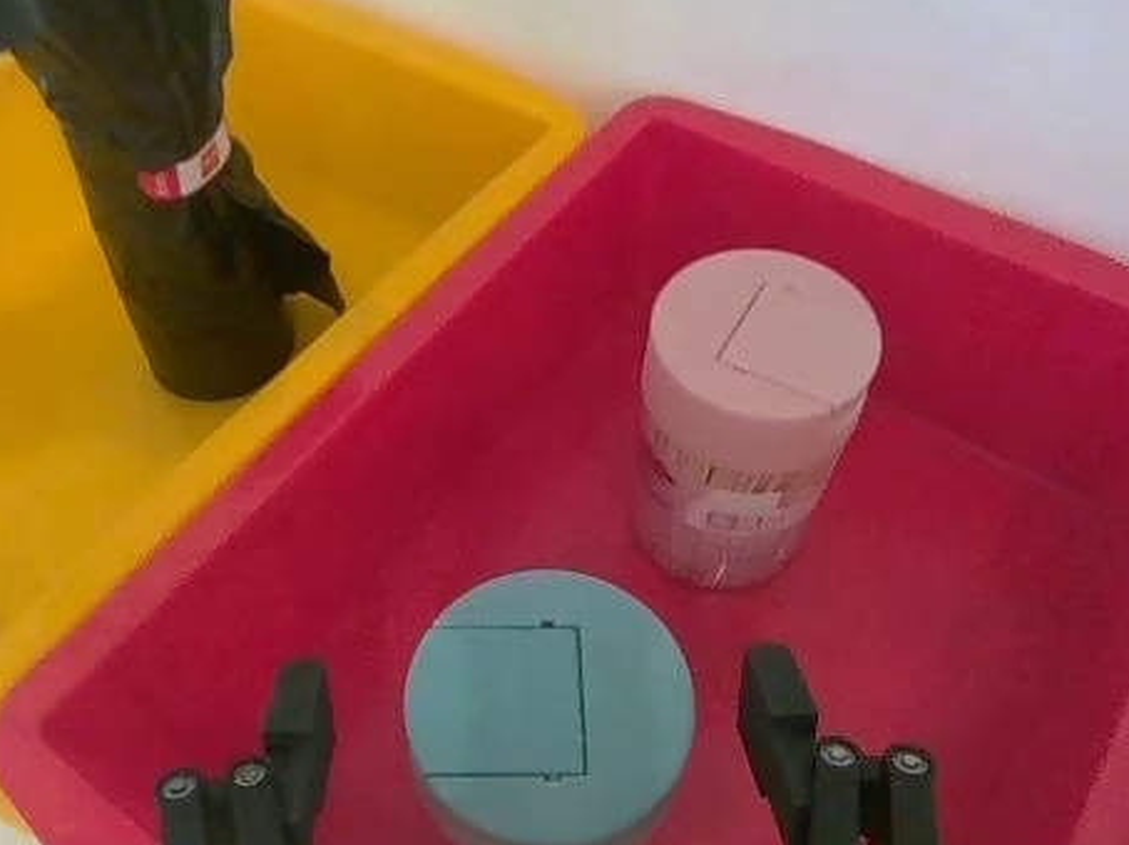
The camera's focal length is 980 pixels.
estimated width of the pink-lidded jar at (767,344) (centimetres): 4.6
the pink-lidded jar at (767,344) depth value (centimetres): 20.8
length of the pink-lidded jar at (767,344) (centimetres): 8.9
